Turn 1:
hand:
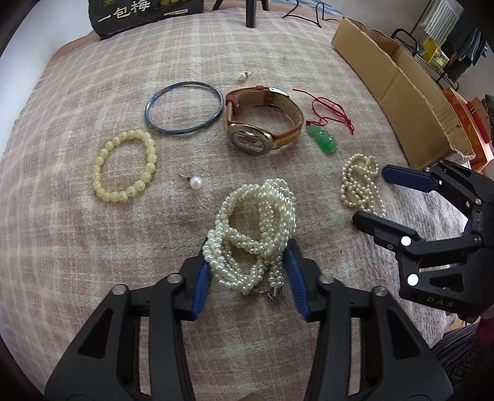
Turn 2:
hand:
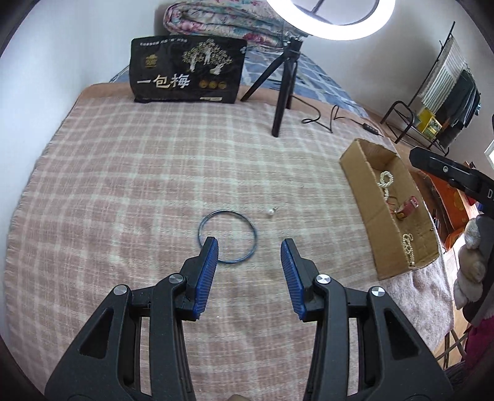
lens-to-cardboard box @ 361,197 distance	28.5 cm
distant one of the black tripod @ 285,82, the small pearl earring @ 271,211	the black tripod
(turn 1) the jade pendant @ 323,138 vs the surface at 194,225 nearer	the surface at 194,225
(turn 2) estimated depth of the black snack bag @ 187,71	30.2 cm
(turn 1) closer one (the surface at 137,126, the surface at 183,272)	the surface at 183,272
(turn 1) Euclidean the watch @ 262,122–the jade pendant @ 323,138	5.1 cm
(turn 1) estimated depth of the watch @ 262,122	14.5 cm
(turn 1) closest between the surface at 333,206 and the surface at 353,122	the surface at 333,206
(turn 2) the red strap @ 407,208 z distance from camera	27.3 cm
